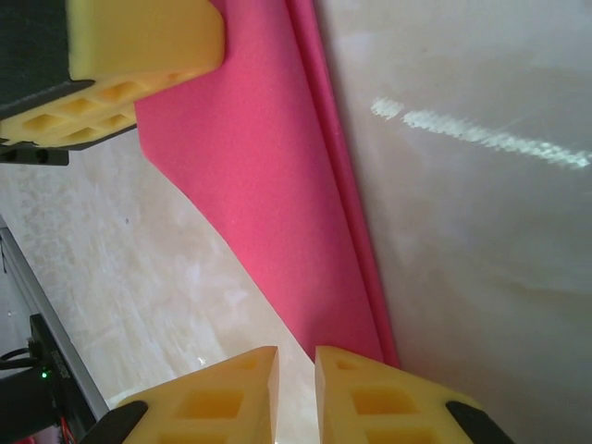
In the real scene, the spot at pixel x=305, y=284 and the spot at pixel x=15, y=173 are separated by 43.4 centimetres, point to point.
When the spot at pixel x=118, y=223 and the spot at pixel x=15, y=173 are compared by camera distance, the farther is the spot at pixel x=15, y=173.
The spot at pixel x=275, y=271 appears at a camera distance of 9.9 centimetres.
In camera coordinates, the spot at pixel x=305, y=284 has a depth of 9.4 centimetres.
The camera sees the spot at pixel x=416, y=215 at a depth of 8.2 centimetres.
